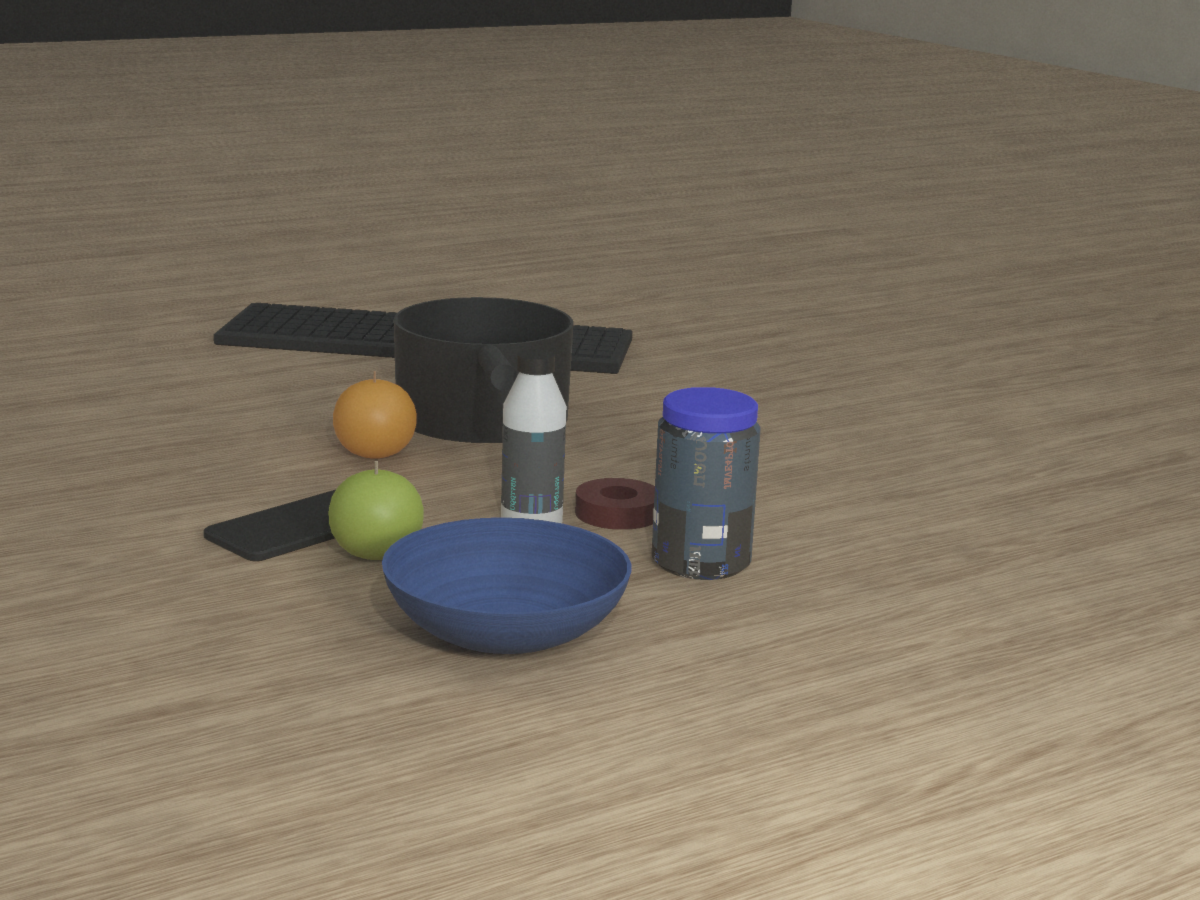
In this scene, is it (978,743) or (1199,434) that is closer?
(978,743)

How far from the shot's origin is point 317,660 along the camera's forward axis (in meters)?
1.286

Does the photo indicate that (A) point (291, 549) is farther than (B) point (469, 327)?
No

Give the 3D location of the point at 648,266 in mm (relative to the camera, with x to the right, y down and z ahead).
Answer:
(62, -236, 2408)

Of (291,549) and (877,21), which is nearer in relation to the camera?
(291,549)

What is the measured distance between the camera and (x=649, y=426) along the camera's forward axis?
1.793 metres

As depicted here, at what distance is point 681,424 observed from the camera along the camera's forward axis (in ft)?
4.620

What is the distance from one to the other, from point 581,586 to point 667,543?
0.096 meters

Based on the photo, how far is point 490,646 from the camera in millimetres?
1270

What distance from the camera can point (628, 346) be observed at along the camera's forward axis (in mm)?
2035

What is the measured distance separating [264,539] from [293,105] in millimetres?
2192

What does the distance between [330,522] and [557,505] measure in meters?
0.194

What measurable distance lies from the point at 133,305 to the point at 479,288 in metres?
0.409

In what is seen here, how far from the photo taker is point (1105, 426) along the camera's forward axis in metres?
1.846

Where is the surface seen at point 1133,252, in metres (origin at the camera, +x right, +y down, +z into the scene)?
(0.738, -0.273, 2.592)

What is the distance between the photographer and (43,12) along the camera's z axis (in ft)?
13.769

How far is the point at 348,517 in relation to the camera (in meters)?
1.423
